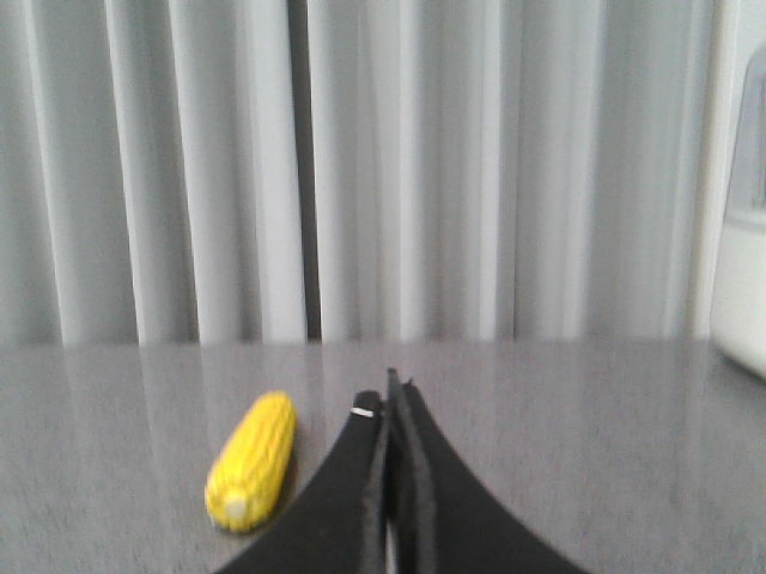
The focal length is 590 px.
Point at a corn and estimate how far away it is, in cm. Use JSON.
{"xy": [245, 475], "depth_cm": 40.7}
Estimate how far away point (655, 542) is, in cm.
38.9
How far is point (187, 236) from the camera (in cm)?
83.0
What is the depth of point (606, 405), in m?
0.596
